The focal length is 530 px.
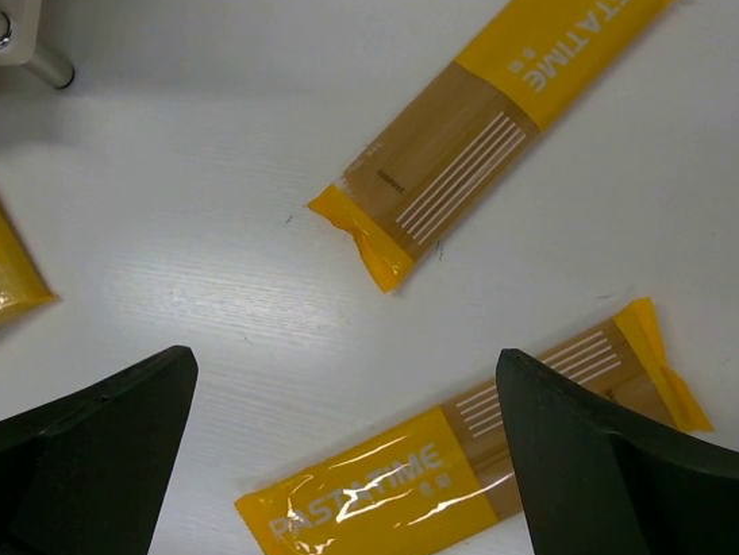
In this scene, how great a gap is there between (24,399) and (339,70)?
1.206 feet

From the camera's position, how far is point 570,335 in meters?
0.369

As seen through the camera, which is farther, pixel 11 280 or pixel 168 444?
pixel 11 280

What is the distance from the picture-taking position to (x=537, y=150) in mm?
392

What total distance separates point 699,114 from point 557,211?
121 millimetres

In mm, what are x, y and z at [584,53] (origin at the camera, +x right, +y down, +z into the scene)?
(152, -158, 377)

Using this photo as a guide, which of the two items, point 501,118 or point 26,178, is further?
point 26,178

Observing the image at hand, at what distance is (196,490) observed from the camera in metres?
0.391

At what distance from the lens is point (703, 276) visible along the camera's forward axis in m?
0.363

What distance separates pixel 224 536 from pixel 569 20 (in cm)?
45.0

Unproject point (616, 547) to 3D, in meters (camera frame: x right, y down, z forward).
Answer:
(0.037, 0.041, 0.079)

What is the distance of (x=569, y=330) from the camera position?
0.370 metres

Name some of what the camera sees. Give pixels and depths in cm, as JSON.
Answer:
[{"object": "shelf leg", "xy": [52, 68], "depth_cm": 43.5}]

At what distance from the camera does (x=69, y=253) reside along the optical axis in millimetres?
435

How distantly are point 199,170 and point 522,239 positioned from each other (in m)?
0.258

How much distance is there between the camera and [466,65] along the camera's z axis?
0.392m

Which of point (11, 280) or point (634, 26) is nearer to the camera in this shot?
point (634, 26)

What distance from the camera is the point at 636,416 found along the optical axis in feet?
0.301
